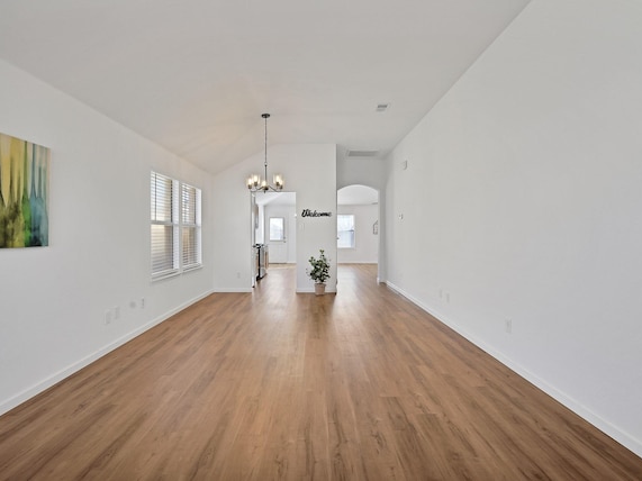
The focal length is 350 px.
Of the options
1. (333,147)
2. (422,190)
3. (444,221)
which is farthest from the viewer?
(333,147)

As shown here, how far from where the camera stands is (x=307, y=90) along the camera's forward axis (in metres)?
4.58

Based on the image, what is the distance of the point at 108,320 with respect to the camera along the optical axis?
3645mm

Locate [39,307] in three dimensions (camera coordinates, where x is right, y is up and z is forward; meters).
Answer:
(-2.23, -0.53, 2.72)

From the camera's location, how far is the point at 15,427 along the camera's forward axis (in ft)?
7.23

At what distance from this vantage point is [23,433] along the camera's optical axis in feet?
7.05

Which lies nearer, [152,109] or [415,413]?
[415,413]

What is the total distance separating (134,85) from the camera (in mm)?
3338

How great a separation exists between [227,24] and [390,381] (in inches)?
131

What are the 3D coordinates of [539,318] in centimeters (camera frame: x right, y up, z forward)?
(174, -62, 291)

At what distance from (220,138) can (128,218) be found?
2268mm

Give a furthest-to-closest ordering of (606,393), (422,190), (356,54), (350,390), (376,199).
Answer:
(376,199) > (422,190) > (356,54) > (350,390) > (606,393)

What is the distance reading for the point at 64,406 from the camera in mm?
2497

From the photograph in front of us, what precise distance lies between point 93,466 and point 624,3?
393 cm

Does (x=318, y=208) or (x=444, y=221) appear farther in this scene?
(x=318, y=208)

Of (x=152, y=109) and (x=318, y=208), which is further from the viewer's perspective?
(x=318, y=208)

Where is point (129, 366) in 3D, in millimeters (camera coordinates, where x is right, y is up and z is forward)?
(-1796, -1187, 3254)

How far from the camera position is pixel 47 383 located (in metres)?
2.77

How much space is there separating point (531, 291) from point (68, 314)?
3.97 metres

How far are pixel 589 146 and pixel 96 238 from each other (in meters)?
4.21

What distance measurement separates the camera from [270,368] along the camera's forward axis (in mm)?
3291

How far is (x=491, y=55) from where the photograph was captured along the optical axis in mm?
3633

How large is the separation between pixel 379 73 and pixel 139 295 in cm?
396
